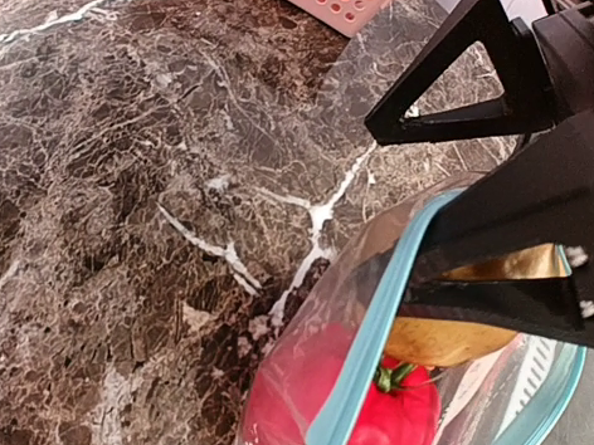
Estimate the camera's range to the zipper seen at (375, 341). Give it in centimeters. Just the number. 9.2
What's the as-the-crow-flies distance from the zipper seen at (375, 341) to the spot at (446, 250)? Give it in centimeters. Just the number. 2.5
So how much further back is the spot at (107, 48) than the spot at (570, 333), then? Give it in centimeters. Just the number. 15.7
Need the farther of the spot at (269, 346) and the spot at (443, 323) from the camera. spot at (269, 346)
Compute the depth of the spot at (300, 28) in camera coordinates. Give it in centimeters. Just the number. 34.2
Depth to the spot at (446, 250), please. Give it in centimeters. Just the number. 9.1
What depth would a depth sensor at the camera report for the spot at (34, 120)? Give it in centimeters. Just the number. 20.7
